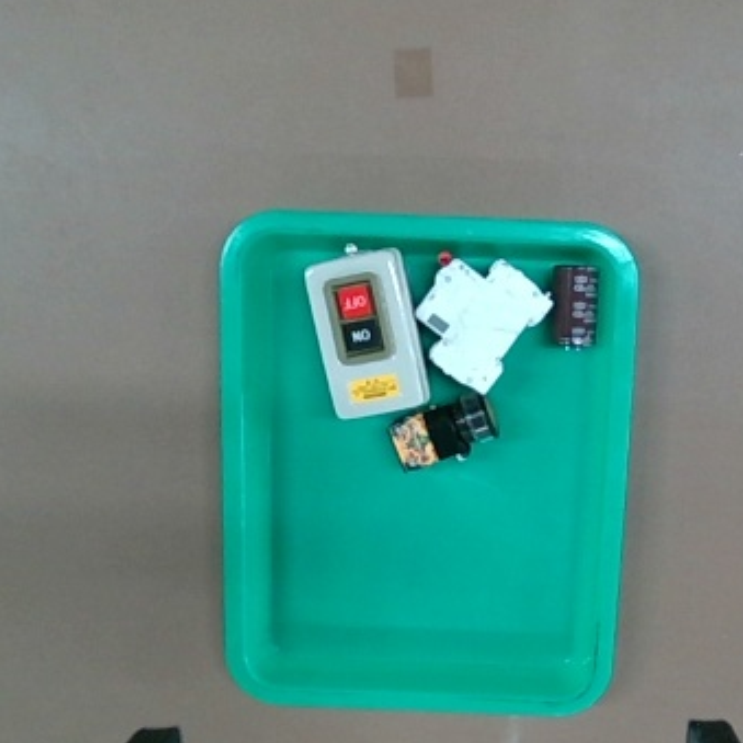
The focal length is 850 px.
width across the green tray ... 26.4 centimeters.
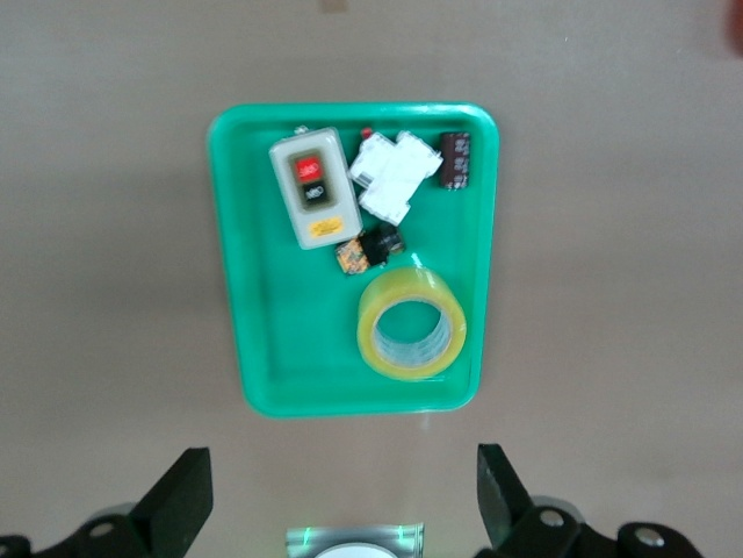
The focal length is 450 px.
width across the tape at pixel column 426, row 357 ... 10.8 centimeters.
